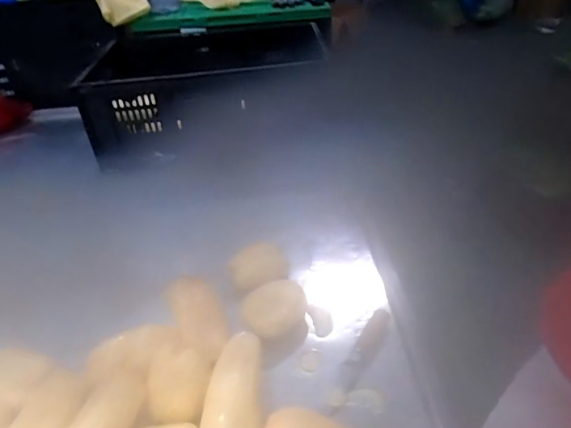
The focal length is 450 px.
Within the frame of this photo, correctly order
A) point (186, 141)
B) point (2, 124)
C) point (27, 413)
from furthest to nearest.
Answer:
1. point (2, 124)
2. point (186, 141)
3. point (27, 413)

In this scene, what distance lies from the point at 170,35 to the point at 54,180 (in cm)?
43.8

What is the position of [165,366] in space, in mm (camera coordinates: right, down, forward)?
(-156, 198, 590)

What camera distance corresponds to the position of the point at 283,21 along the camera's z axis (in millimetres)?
1102

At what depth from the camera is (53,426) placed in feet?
1.83

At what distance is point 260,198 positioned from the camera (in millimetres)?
1081

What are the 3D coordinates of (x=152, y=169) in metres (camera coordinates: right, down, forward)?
(-0.303, -0.102, 1.032)

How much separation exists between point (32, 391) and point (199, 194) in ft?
1.86

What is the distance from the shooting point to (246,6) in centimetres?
111.0

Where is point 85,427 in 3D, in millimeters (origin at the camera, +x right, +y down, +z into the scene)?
(-244, 261, 552)

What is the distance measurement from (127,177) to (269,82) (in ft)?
1.32

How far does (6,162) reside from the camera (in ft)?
3.51

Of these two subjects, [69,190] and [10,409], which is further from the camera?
[69,190]

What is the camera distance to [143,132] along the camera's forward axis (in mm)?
983

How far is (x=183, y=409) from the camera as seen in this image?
575 millimetres

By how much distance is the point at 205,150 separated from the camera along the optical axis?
101.8 centimetres

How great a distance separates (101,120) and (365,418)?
2.538ft

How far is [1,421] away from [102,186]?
23.17 inches

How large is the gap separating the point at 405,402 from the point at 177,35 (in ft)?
3.08

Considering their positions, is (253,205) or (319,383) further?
(253,205)

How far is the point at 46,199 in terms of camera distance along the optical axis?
104.8cm

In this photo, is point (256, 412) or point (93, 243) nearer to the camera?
point (256, 412)

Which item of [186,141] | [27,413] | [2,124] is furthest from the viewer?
[2,124]
